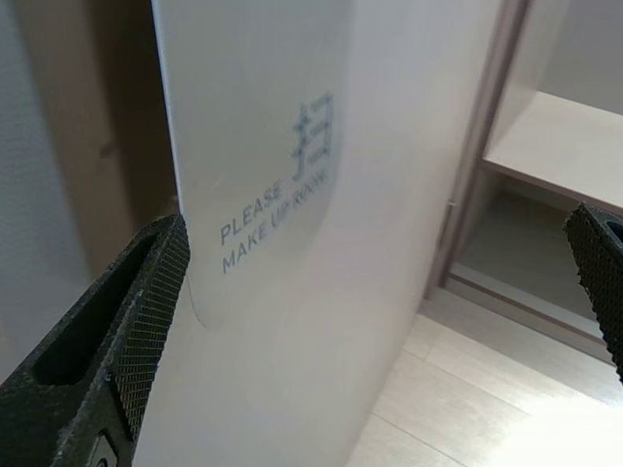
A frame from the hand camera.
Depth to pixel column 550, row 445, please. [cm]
102
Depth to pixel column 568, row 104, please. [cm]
133
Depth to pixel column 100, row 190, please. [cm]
19
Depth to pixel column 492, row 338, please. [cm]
121
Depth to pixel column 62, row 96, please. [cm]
16
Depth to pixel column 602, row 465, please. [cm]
100
